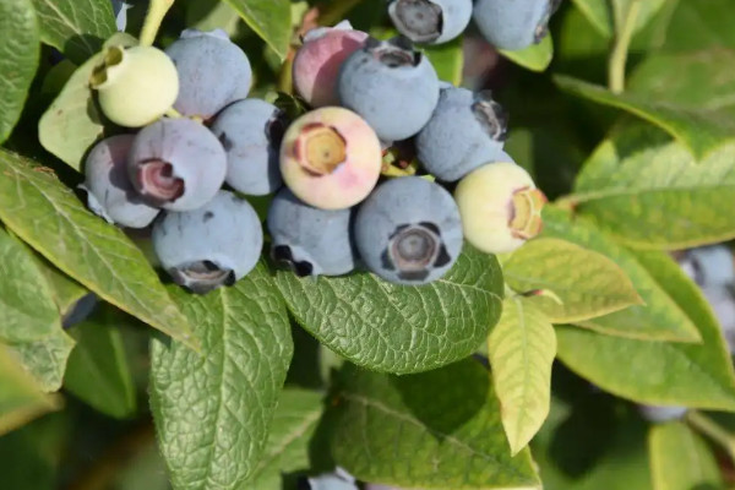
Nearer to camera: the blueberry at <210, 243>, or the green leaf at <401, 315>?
The blueberry, it seems.
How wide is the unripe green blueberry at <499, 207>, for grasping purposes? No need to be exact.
Approximately 13 mm.
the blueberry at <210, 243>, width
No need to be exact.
It measures about 15 mm.
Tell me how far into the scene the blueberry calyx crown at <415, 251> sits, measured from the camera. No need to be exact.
That's 219 mm.
